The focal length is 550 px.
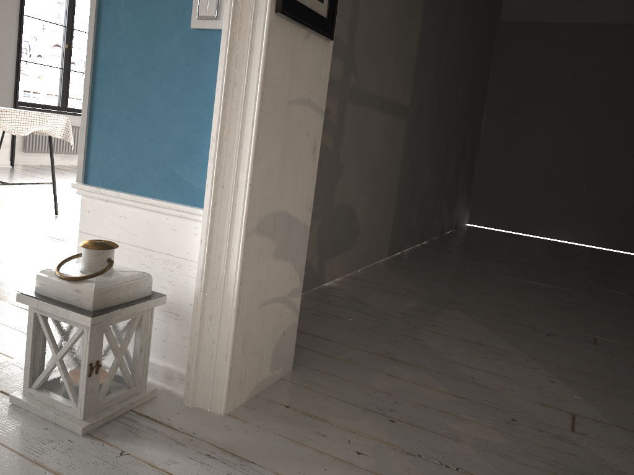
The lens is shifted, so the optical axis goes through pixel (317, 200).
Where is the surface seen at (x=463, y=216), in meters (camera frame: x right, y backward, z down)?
(1.83, -6.85, 0.21)

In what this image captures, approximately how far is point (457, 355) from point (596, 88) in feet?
17.5

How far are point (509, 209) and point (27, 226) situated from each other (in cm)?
548

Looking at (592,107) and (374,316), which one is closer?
(374,316)

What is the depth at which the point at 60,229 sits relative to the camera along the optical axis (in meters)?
3.85

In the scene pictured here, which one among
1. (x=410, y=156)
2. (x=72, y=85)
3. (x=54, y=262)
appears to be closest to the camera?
(x=54, y=262)

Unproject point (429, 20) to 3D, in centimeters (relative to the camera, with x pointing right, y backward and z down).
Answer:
(88, -427, -141)

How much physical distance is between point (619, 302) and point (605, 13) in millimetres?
4137

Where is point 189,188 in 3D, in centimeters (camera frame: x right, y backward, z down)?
(-39, -168, -3)

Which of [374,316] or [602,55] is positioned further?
[602,55]

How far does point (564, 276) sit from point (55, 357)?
4038mm

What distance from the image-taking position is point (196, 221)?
167cm

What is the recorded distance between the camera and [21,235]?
3.52 metres

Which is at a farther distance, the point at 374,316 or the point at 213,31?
the point at 374,316

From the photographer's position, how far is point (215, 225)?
1.59 m

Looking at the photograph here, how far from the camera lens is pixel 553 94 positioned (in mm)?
6704

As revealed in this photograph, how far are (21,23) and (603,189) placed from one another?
7446 millimetres

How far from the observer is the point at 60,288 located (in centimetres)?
148

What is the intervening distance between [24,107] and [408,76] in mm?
5495

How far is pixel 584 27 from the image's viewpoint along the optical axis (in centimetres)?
652

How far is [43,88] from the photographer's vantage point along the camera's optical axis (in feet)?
136

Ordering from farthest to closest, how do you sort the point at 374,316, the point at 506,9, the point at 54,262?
the point at 506,9 > the point at 54,262 > the point at 374,316

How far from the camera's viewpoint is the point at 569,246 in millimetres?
6294
